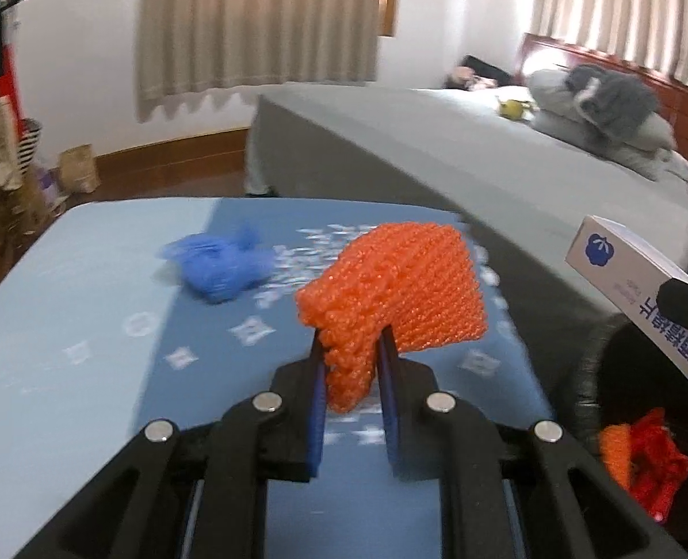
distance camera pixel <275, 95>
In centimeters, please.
The depth is 144.6 centimeters.
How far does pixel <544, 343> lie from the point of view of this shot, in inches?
The camera is 21.6 inches from pixel <544, 343>.
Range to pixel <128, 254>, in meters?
Roughly 0.353 meters from the viewpoint.
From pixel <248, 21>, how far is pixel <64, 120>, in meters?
Best guess: 1.214 meters.
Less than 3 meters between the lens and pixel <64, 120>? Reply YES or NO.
YES.
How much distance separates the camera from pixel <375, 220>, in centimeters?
Somewhere near 44.2 centimeters.
